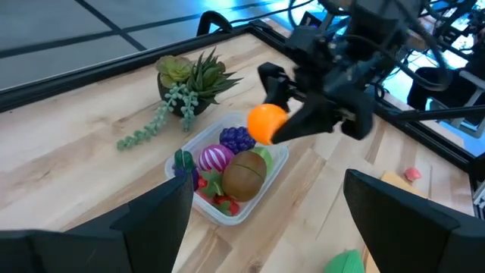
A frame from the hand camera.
[request] Could you estimate the x, y, z coordinates of the leafy green plant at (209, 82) relative to the camera? I'd like them in centimeters, and the axes are x forward, y left, z up.
[reply] [38.6, 5.6, 8.9]
